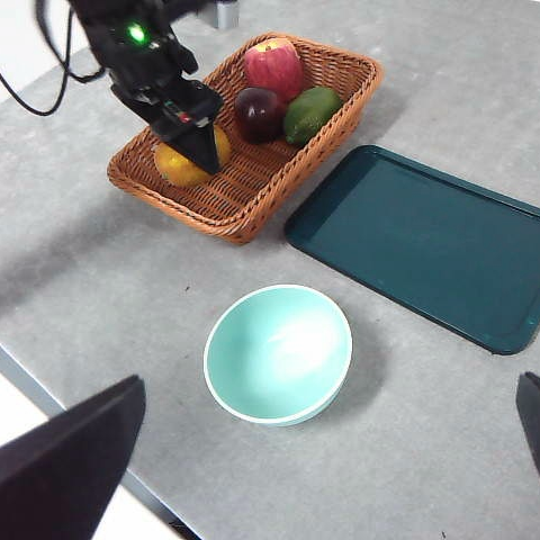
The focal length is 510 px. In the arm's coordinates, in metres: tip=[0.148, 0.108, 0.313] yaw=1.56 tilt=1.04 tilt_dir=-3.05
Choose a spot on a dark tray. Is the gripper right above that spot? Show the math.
Dark tray: pixel (434, 242)
Going straight down, the gripper lands: below the picture
Error right in the picture ≈ 0.057 m
Error up in the picture ≈ 0.280 m
Picture right, in the arm's axes = (cos(yaw), sin(yaw)) = (cos(1.56), sin(1.56)) = (0.011, 1.000)
Picture up, in the arm's axes = (-sin(yaw), cos(yaw)) = (-1.000, 0.011)
Move = error right * picture right + error up * picture up = 0.057 * (0.011, 1.000) + 0.280 * (-1.000, 0.011) = (-0.279, 0.060) m
Target = tip + move = (0.148, 0.108) + (-0.279, 0.060) = (-0.131, 0.168) m
Distance to move = sqrt((-0.279)^2 + 0.060^2) = 0.285 m
Lined up (within 0.02 m)? 0.285 >= 0.02, so no
